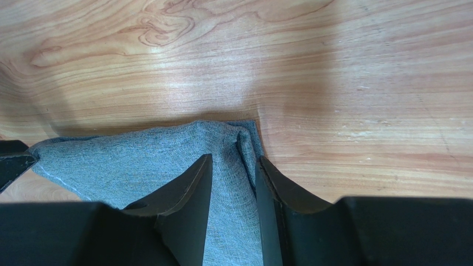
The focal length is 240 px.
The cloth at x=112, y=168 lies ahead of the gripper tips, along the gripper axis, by 0.038 m.
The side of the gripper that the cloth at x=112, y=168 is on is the left.
